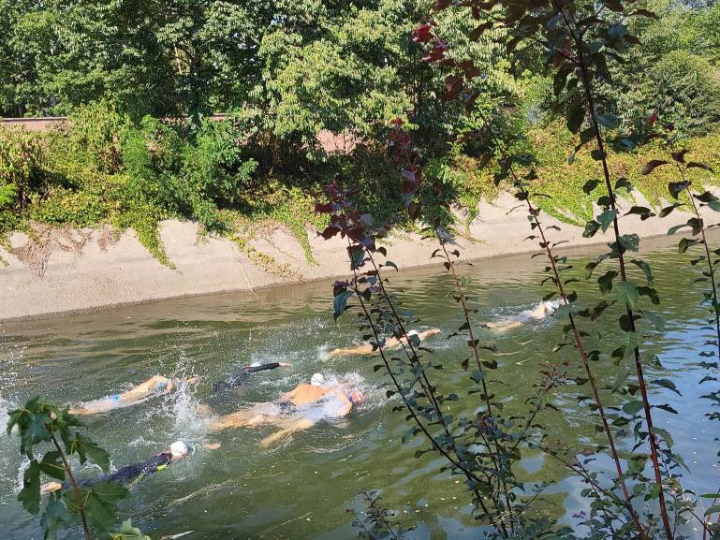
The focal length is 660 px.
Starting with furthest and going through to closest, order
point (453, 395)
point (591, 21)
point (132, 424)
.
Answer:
point (132, 424), point (453, 395), point (591, 21)

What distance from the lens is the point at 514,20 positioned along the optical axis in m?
2.17

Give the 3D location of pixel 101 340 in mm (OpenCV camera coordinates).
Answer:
(-4410, 1198, 11152)

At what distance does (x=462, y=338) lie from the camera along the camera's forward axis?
33.4ft

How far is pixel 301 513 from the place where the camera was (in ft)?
18.1

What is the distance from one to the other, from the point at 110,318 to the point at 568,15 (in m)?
12.2

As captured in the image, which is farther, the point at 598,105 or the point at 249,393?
the point at 249,393

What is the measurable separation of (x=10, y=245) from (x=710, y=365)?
14293 mm

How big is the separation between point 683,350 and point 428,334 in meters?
3.46

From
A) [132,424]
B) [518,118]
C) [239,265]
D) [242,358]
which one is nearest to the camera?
[132,424]

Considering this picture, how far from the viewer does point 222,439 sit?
23.2 feet

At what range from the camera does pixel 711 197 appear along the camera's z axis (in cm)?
228

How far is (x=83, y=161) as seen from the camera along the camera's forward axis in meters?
17.3

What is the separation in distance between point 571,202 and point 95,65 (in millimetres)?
14592

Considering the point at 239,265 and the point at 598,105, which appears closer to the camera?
the point at 598,105

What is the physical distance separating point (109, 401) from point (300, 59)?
10548mm

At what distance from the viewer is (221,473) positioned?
6305 millimetres

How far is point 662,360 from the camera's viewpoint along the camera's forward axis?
28.5ft

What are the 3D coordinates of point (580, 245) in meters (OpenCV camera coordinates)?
(6.47, -0.72, 19.91)

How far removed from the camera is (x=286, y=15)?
55.2 feet

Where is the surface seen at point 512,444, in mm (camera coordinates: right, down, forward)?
(835, 956, 3693)

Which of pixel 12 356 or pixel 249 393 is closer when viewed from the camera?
pixel 249 393

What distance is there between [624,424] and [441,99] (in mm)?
1418
